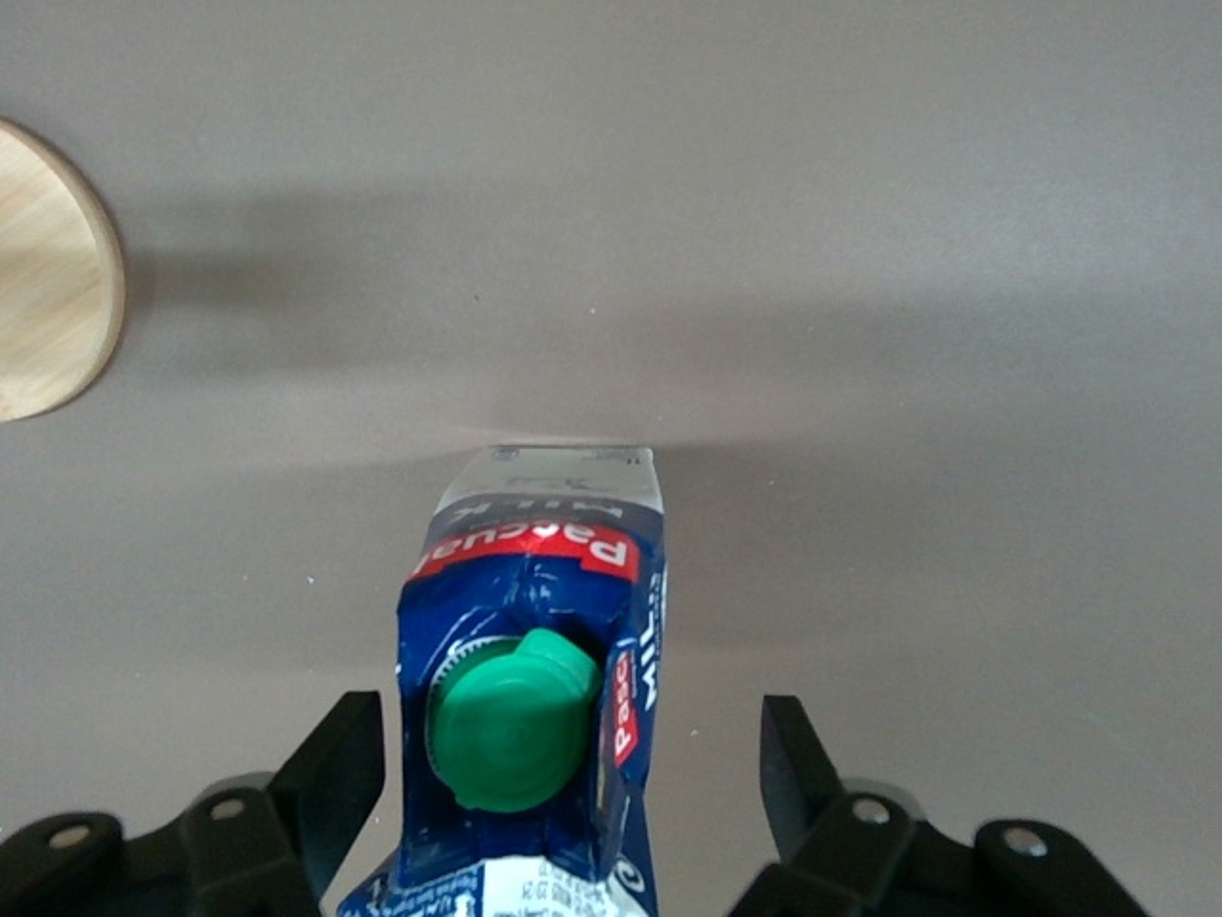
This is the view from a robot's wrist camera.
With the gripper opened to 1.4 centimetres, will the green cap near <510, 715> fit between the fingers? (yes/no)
no
